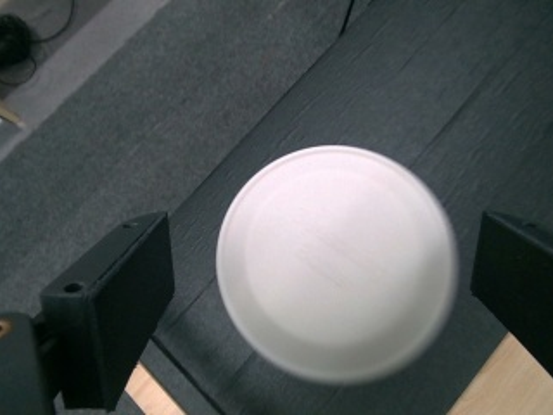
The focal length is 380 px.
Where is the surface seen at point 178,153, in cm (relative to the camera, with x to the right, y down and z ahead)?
(-36.4, -20.3, 140.7)

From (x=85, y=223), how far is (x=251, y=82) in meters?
0.814

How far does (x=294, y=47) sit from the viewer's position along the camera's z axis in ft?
4.810

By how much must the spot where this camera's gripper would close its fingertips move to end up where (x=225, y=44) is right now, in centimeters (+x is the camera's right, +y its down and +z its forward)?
(-21.7, -66.6, 140.0)

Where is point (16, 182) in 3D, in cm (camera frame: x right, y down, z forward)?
(-101.3, -9.7, 146.5)

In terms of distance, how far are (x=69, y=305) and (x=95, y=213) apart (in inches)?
57.61

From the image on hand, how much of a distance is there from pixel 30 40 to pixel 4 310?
3.754ft

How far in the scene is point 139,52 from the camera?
1.556 metres

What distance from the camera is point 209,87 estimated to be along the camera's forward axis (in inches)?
57.71

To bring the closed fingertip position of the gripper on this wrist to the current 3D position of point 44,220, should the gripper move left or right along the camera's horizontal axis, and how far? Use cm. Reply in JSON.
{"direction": "left", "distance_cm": 87.9}

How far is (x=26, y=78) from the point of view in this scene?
62.70 inches

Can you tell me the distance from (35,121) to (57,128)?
0.368 feet

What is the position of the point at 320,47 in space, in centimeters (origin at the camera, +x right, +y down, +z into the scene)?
(17.1, -62.0, 145.0)

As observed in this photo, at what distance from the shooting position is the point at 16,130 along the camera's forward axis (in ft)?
5.023

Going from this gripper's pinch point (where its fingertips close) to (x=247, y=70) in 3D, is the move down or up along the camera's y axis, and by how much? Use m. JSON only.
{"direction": "up", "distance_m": 0.544}

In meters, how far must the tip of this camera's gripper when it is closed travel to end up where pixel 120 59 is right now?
1.707

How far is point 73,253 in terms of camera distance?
1.352 meters

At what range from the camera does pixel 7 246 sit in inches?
54.87

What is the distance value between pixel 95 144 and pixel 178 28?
0.589 m

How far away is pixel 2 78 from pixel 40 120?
0.976 ft

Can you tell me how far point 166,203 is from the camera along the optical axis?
135.7cm

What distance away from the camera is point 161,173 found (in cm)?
139.4
